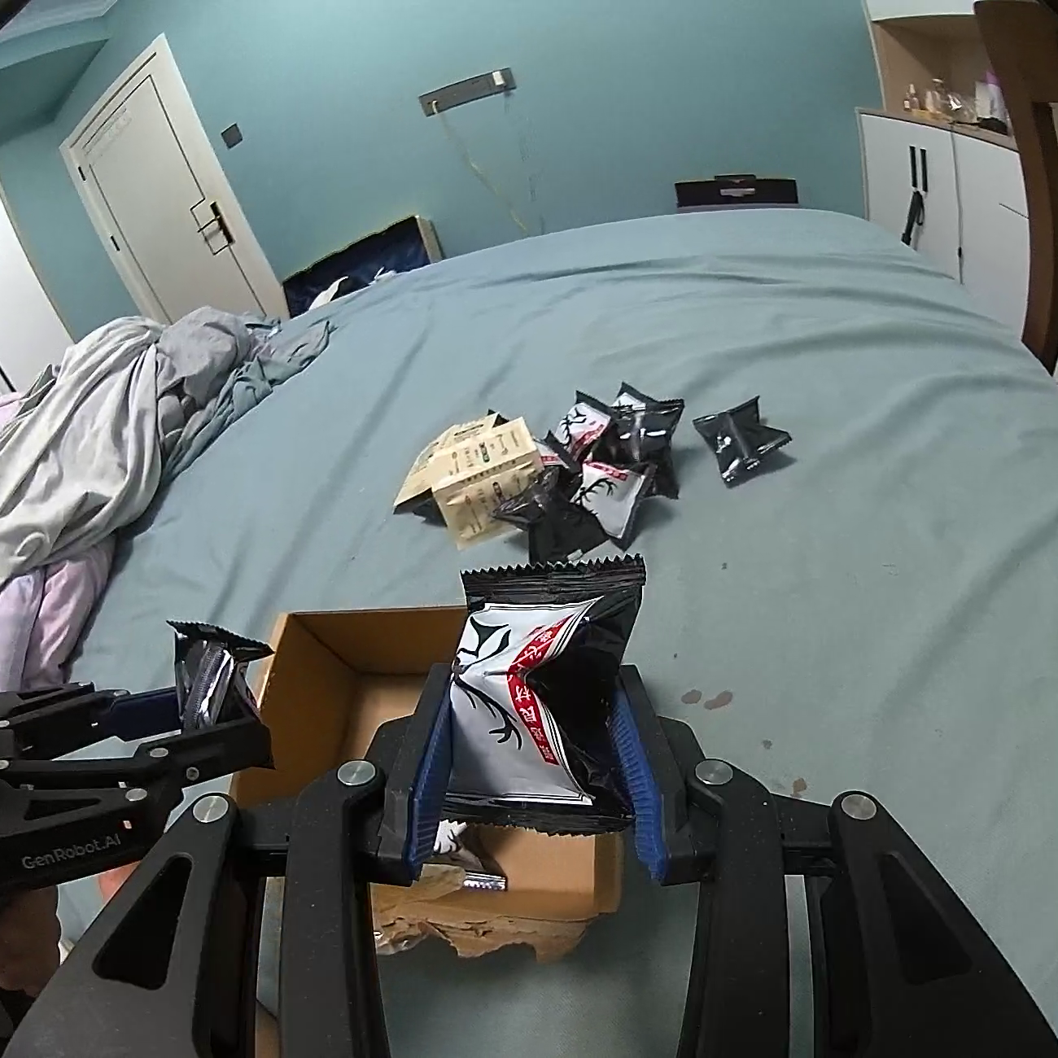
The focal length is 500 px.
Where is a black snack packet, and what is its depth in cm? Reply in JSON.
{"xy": [535, 666], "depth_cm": 10.4}
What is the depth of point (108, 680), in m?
0.37
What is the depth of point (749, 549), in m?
0.28
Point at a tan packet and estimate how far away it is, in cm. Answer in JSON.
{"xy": [486, 468], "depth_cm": 33.3}
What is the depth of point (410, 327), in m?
0.67
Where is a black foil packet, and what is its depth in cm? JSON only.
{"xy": [210, 659], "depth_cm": 15.4}
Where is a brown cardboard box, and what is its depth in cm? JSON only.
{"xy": [341, 674], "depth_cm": 27.7}
